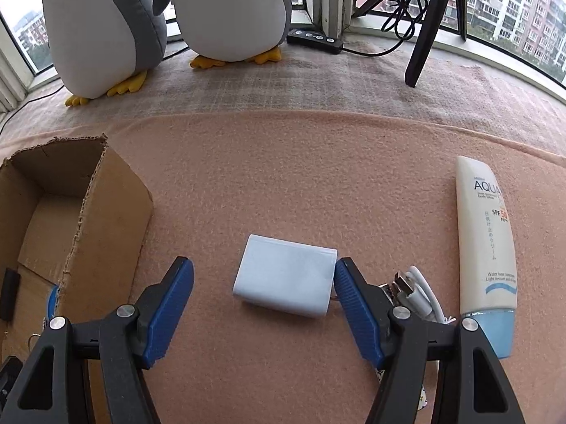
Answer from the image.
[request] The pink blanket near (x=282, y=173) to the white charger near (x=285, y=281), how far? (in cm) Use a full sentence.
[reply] A straight line from the pink blanket near (x=282, y=173) to the white charger near (x=285, y=281) would be 8.1 cm long.
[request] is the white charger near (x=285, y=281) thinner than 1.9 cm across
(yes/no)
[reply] No.
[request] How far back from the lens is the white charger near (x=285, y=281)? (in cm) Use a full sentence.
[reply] From where the picture was taken, the white charger near (x=285, y=281) is about 11.5 cm away.
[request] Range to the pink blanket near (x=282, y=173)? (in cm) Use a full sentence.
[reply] In this image, the depth of the pink blanket near (x=282, y=173) is roughly 17.3 cm.
